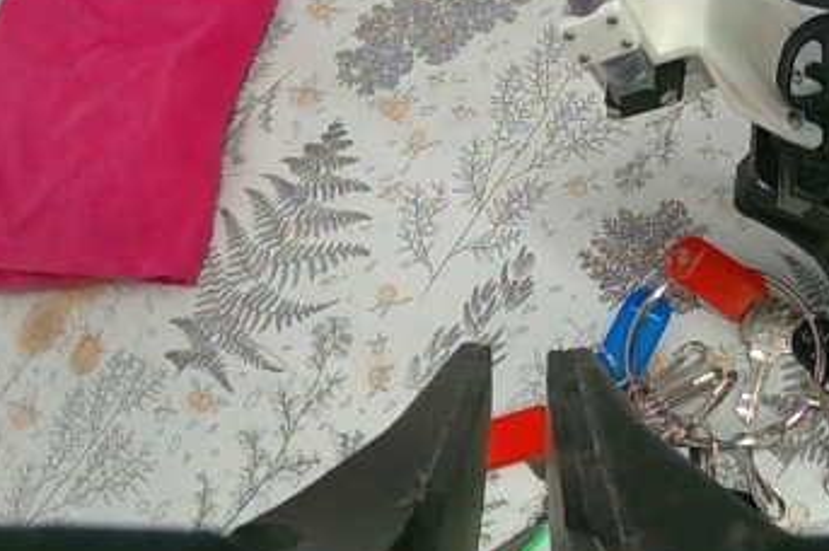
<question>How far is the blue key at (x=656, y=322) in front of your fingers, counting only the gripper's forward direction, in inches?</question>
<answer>roughly 6.3 in</answer>
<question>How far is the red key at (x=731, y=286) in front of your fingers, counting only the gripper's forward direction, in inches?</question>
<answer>roughly 6.5 in</answer>
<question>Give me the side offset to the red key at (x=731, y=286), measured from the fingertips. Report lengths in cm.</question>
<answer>8.8 cm right</answer>
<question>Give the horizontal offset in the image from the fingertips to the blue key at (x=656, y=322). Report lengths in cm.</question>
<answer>5.8 cm right</answer>
